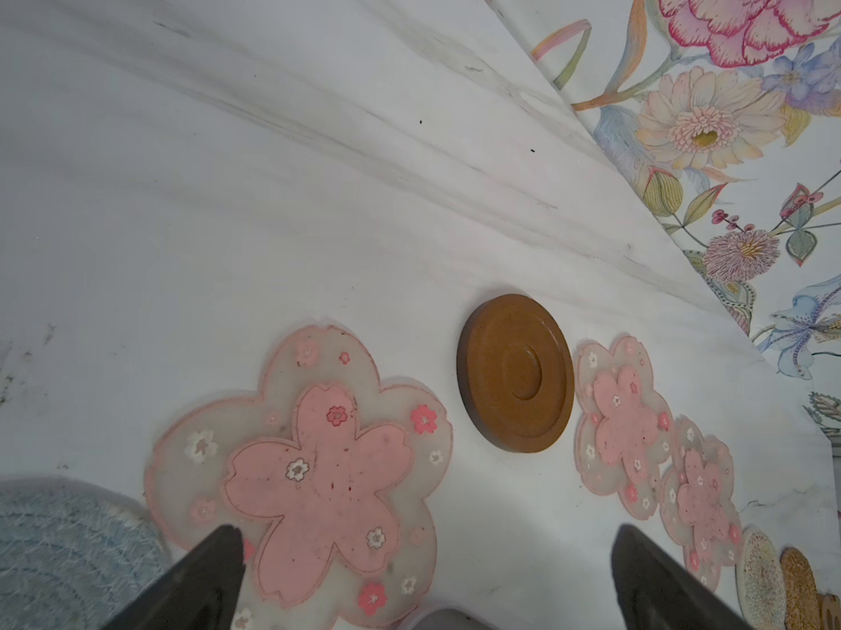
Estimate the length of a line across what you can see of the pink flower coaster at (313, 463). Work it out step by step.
True span ≈ 13.0 cm
Edges: (260, 386), (371, 626)
Span in pixels = sqrt((371 - 260)^2 + (626 - 386)^2) = 264 px
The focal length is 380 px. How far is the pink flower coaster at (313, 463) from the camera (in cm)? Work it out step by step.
Distance = focal length * true span / span in pixels = 380 * 13.0 / 264 = 18.7 cm
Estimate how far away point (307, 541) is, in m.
0.191
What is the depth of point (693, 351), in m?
0.454
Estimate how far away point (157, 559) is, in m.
0.158
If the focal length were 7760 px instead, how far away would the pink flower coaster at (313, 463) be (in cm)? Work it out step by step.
Distance = focal length * true span / span in pixels = 7760 * 13.0 / 264 = 382.1 cm
